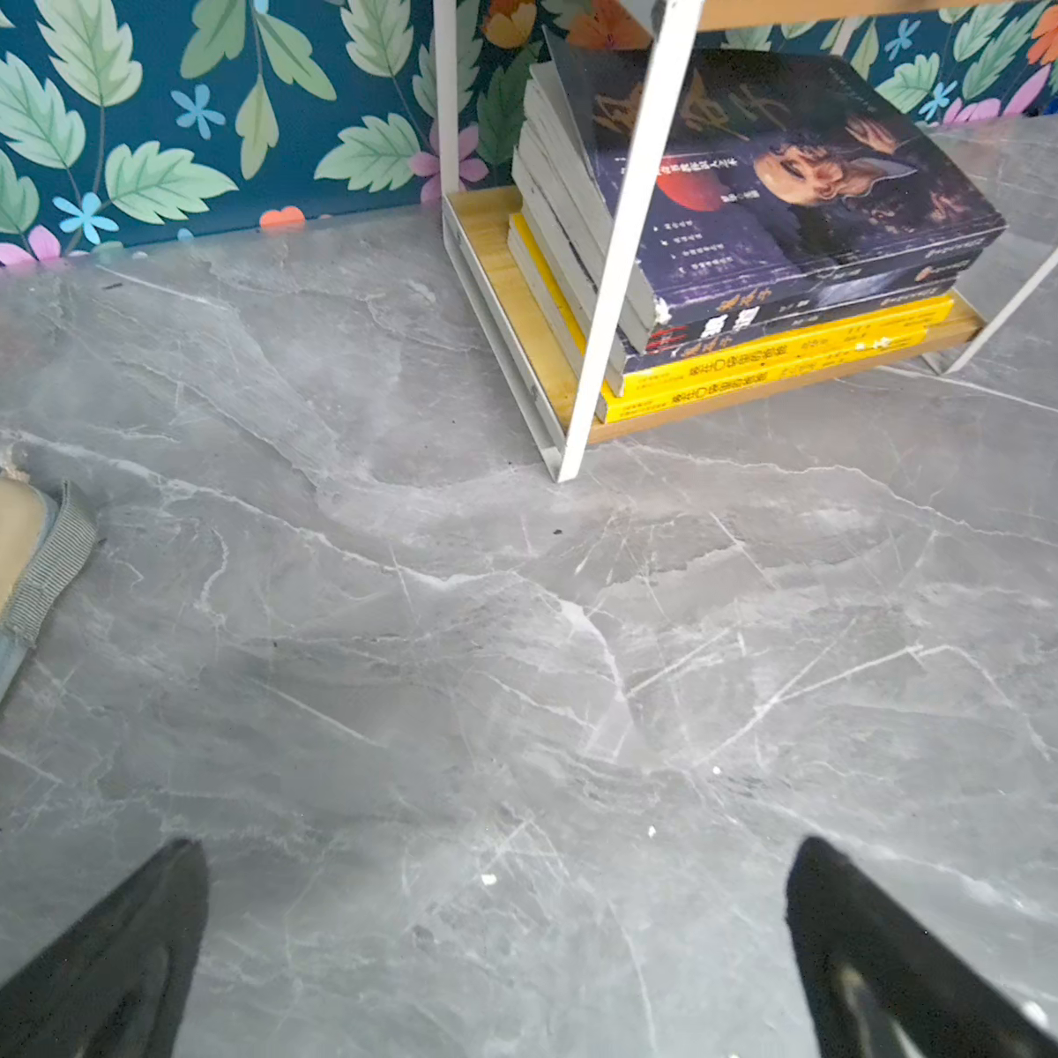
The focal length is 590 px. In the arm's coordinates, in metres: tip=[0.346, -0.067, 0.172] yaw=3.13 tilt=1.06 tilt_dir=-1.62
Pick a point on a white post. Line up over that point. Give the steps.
White post: pixel (672, 49)
Spot straight below the gripper: (469, 929)
Offset right in the picture: about 0.045 m
Offset up in the picture: about 0.176 m
Picture right, in the arm's axes = (cos(yaw), sin(yaw)) = (cos(3.13), sin(3.13)) = (-1.000, 0.012)
Picture up, in the arm's axes = (-sin(yaw), cos(yaw)) = (-0.012, -1.000)
Move = offset right * picture right + offset up * picture up = 0.045 * (-1.000, 0.012) + 0.176 * (-0.012, -1.000) = (-0.047, -0.175) m
New position = tip + move = (0.346, -0.067) + (-0.047, -0.175) = (0.299, -0.242) m
Length of the move = sqrt((-0.047)^2 + (-0.175)^2) = 0.181 m
Already lined up (within 0.02 m)? 0.181 >= 0.02, so no
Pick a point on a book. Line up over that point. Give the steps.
Book: pixel (808, 192)
Spot straight below the gripper: (469, 929)
Offset right in the picture: about 0.162 m
Offset up in the picture: about 0.287 m
Picture right, in the arm's axes = (cos(yaw), sin(yaw)) = (cos(3.13), sin(3.13)) = (-1.000, 0.012)
Picture up, in the arm's axes = (-sin(yaw), cos(yaw)) = (-0.012, -1.000)
Move = offset right * picture right + offset up * picture up = 0.162 * (-1.000, 0.012) + 0.287 * (-0.012, -1.000) = (-0.165, -0.285) m
New position = tip + move = (0.346, -0.067) + (-0.165, -0.285) = (0.181, -0.352) m
Length of the move = sqrt((-0.165)^2 + (-0.285)^2) = 0.329 m
Already lined up (within 0.02 m)? 0.329 >= 0.02, so no
